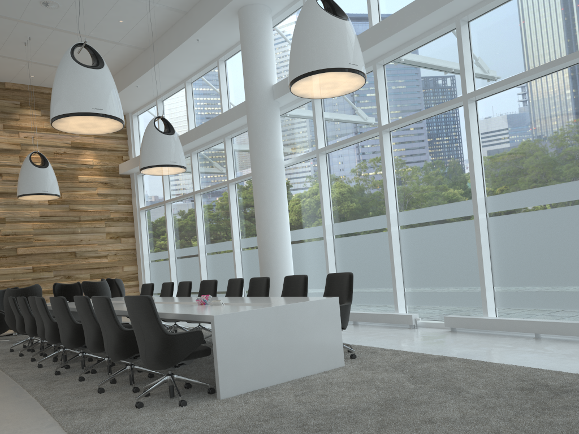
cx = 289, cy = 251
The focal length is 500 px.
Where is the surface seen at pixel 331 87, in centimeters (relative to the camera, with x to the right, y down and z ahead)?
(48, -187, 570)

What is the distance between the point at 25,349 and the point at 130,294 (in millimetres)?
7161

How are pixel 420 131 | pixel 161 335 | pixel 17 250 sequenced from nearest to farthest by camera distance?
pixel 161 335
pixel 420 131
pixel 17 250

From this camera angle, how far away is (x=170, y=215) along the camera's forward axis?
46.7 ft

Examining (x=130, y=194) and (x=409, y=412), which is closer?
(x=409, y=412)

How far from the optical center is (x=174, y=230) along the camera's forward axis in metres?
14.2

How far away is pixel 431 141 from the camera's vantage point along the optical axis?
7466 millimetres

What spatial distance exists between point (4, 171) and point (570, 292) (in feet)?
44.4

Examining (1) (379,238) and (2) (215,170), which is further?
(2) (215,170)

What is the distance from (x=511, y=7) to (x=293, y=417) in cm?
576

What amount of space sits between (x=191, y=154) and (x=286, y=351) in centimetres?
926

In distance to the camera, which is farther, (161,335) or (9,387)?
(9,387)

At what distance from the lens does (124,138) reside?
1544 cm

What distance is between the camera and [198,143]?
1247cm

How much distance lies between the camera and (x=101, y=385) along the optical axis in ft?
17.4

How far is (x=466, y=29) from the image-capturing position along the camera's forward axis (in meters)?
6.82

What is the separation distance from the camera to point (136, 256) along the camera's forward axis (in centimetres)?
1544

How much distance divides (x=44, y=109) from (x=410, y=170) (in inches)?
441

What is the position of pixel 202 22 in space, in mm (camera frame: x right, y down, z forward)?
(-1802, -4734, 10342)

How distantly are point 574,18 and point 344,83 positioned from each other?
8.97 feet

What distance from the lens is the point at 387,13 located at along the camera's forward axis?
8014mm

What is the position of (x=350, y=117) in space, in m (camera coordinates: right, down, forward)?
(1.08, -2.36, 8.82)

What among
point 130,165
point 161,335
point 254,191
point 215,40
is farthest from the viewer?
point 130,165
